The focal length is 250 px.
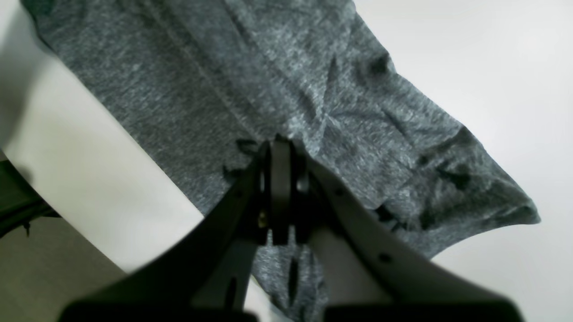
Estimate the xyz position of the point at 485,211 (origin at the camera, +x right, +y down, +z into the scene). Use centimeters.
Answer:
(15.5, 3.9, 19.0)

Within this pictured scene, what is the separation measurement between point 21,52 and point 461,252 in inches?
15.02

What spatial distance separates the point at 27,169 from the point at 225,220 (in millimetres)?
219

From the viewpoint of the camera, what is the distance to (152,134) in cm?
18.2

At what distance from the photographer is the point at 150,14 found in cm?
17.2

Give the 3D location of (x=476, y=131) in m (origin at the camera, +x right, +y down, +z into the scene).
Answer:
(0.149, -0.023, 0.191)

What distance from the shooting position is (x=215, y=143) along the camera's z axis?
7.19 inches

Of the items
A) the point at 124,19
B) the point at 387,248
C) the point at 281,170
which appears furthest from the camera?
the point at 124,19

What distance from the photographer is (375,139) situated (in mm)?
199

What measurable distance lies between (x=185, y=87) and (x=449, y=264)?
0.26m

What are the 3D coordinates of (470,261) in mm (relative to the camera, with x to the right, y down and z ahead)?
(164, 90, 217)

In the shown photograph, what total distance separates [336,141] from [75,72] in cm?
19.8

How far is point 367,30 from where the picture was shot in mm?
181

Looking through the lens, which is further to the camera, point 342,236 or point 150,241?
point 150,241

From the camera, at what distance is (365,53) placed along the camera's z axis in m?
0.18

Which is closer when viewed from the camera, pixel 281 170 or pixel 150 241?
pixel 281 170

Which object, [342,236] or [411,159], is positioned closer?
[342,236]

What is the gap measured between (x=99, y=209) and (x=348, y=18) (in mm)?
243

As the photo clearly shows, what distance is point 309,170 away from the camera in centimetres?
9.5

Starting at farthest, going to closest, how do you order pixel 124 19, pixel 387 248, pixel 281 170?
pixel 124 19
pixel 281 170
pixel 387 248

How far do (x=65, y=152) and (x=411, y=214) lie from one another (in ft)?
0.92

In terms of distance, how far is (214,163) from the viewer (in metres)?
0.19

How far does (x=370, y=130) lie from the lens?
19.8 cm
